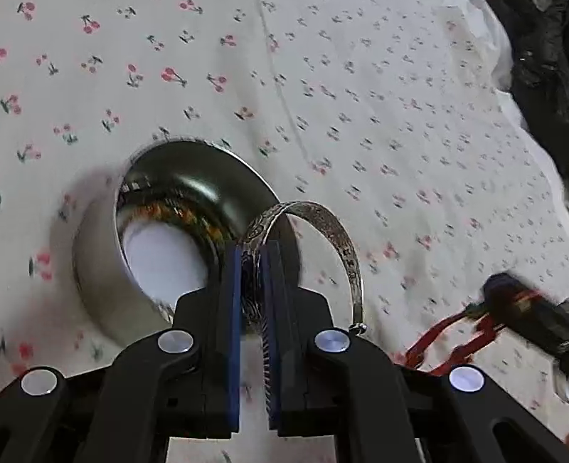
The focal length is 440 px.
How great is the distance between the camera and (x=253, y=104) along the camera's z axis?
0.30 m

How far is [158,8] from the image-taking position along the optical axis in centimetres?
27.5

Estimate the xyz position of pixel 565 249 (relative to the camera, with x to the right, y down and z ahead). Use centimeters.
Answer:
(48.4, 5.5, 64.9)

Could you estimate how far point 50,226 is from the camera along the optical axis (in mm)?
178

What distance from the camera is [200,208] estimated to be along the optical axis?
0.748 feet

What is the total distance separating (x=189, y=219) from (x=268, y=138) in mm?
95

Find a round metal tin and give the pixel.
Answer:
(133, 251)

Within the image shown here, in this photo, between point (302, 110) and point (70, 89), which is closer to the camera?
point (70, 89)

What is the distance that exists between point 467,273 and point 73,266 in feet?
1.15

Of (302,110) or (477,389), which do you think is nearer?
(477,389)

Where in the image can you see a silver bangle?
(321, 243)

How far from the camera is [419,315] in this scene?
0.33 metres

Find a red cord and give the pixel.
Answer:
[442,333]

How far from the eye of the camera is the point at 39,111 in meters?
0.19

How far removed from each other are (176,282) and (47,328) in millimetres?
71

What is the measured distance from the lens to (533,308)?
0.15 m

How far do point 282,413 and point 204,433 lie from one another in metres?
0.01

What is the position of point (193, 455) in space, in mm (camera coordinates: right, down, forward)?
(-38, 105, 181)

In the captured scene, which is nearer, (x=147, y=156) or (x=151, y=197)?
(x=147, y=156)

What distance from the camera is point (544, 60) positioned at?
750 millimetres
